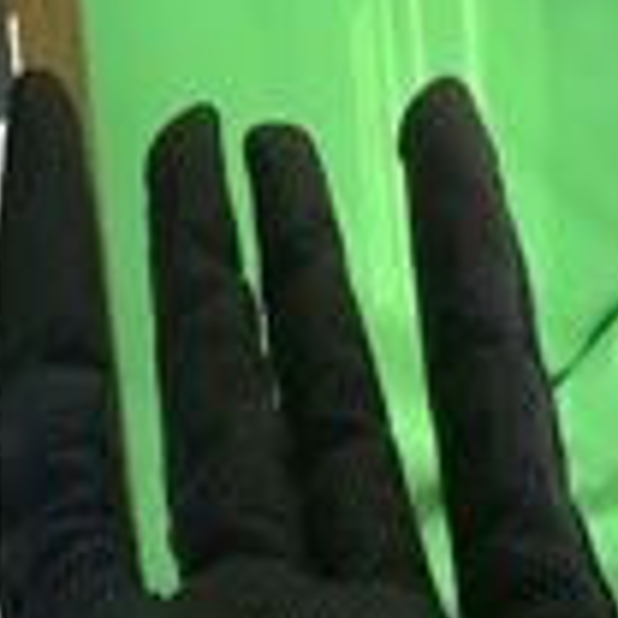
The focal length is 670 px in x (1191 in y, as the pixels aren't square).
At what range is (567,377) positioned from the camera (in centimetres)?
135.7

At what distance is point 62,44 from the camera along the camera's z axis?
15.87 inches

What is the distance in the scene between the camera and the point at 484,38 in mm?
1255

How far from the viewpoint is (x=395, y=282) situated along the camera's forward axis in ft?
4.358

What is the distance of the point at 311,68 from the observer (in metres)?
1.261

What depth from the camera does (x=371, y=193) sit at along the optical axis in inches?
50.92

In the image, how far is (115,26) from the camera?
4.120 feet

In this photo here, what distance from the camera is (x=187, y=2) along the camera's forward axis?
1.250m
